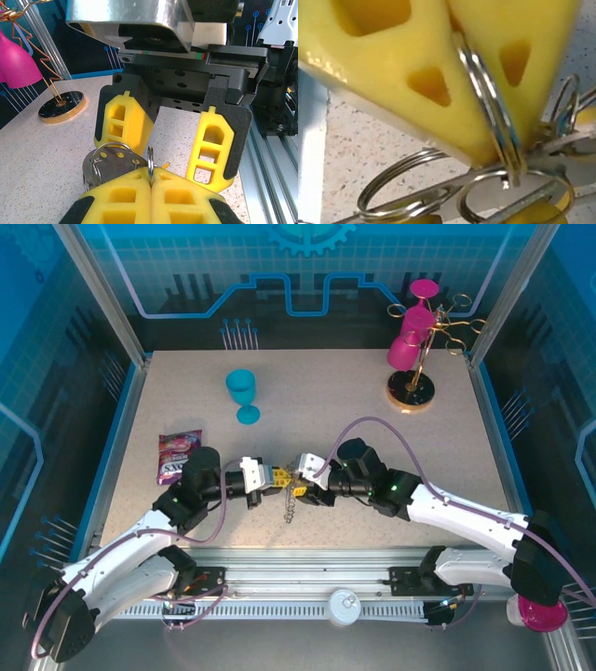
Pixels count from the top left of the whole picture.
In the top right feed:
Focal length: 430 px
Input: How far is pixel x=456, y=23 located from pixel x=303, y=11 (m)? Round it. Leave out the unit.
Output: 0.02
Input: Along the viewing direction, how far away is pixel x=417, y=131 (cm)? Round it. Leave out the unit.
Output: 6
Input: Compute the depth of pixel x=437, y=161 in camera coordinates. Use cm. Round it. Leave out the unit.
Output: 31
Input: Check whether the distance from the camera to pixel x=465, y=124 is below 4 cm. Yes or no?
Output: no
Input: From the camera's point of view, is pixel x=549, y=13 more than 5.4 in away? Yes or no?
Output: no
